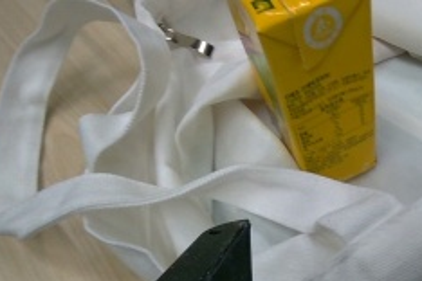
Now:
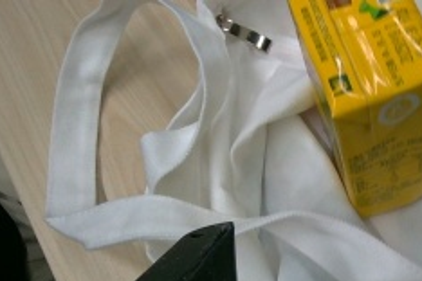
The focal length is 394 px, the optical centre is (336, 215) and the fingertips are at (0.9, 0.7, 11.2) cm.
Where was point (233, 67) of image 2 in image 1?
[176, 66]
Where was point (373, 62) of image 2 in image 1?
out of view
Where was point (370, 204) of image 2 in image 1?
[320, 168]
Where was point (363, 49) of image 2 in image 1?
out of view
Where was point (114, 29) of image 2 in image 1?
[57, 51]
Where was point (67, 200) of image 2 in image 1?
[4, 210]
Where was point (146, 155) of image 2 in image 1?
[84, 134]
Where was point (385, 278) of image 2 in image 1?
[335, 207]
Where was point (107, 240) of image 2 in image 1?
[41, 221]
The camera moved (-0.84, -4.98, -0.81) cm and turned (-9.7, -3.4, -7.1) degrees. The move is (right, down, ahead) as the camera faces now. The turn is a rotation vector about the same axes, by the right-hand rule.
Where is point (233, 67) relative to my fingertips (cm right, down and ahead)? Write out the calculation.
In image 1: (176, 66)
Lens distortion: small
With the camera's turn undone = (176, 66) rotated by (9.7, 3.4, 7.1) degrees = (215, -31)
Disparity in y = -31 - 67 = -98 px
Pixels from centre = -31 - 215 = -246 px
Depth = (focal length × move down - pixels from centre × move ahead) / disparity = (394 × (-4.98) - (-246) × (-0.81)) / (-98) = (-1962.12 - 199.26) / (-98) = -2161.38 / (-98) = 22.1 cm
Right of the camera = (x - centre x) × depth / focal length = (233 - 336) × 22.1 / 394 = -5.8 cm
Down from the camera = (y - centre y) × depth / focal length = (67 - 215) × 22.1 / 394 = -8.3 cm
From the fingertips = (right, down, depth) - fingertips = (-5.8, -8.3, 22.1) - (0.9, 0.7, 11.2) = (-6.7, -9.0, 10.9) cm
Is that point where the fingertips would close? no
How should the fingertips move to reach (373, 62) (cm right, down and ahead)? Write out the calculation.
In image 1: out of view, so can't triangulate
Estimated depth ≈ 12.2 cm
Right of the camera = (x - centre x) × depth / focal length = (373 - 336) × 12.2 / 394 = 1.1 cm
Down from the camera = (y - centre y) × depth / focal length = (62 - 215) × 12.2 / 394 = -4.7 cm
From the fingertips = (right, down, depth) - fingertips = (1.1, -4.7, 12.2) - (0.9, 0.7, 11.2) = (0.2, -5.4, 1.0) cm
Is that point where the fingertips would close? no
